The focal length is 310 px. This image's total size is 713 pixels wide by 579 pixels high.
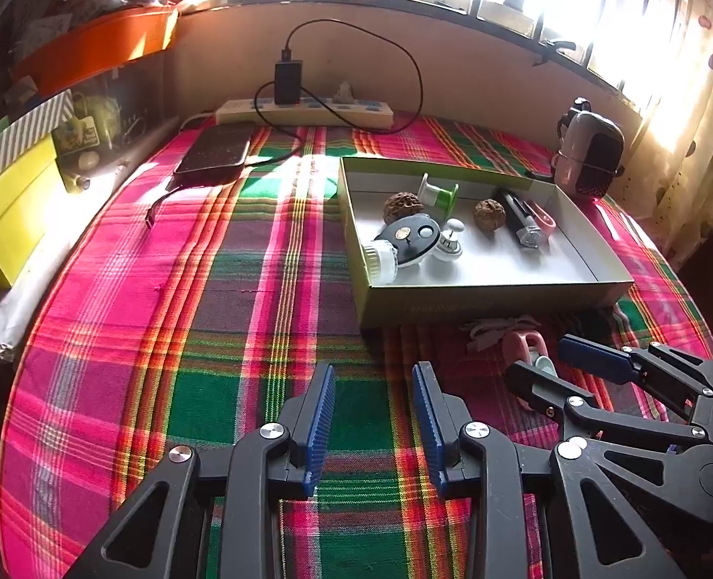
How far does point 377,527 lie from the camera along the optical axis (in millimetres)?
105

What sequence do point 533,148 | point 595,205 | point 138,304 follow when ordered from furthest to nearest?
point 533,148, point 595,205, point 138,304

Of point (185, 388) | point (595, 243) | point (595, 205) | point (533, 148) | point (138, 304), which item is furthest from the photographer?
point (533, 148)

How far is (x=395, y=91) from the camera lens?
46.3 cm

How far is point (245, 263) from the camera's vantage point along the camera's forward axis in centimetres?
19.8

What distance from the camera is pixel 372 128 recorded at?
398mm

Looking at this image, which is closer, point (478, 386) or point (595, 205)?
point (478, 386)

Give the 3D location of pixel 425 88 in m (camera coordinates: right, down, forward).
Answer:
(0.119, -0.361, 0.459)

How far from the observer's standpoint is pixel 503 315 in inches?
7.16

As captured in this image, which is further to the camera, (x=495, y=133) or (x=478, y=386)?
(x=495, y=133)

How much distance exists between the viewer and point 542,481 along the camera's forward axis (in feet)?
0.19

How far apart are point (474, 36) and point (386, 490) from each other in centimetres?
62.0

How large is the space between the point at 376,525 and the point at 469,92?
621 mm

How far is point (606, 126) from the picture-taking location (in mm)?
266

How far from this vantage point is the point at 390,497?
115mm

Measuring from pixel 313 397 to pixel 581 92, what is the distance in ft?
2.43

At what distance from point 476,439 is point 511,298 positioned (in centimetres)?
12.1

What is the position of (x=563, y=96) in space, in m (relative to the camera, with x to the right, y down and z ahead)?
(0.420, -0.402, 0.437)

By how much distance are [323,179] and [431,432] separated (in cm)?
25.2

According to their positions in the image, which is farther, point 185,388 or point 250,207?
point 250,207

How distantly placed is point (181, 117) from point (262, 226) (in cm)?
42.3

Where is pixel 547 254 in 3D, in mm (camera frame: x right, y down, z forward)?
(175, -33, 246)

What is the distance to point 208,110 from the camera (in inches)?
17.09
